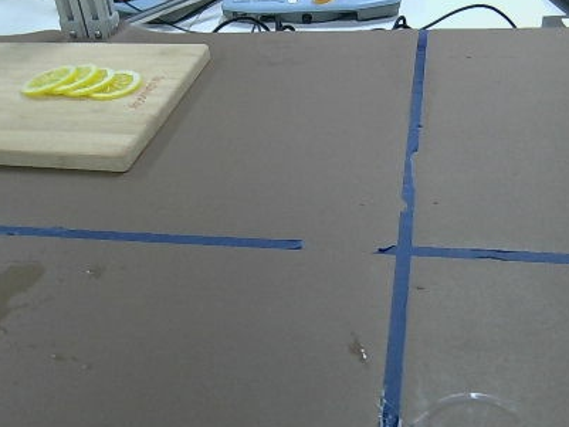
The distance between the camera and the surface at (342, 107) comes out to 63.0 cm.
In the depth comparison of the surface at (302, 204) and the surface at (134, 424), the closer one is the surface at (134, 424).
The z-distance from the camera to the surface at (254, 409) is 35.2 cm.
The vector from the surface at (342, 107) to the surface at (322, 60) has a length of 11.0 cm.
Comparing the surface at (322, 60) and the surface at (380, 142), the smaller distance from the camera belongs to the surface at (380, 142).
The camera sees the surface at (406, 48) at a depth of 72.4 cm.
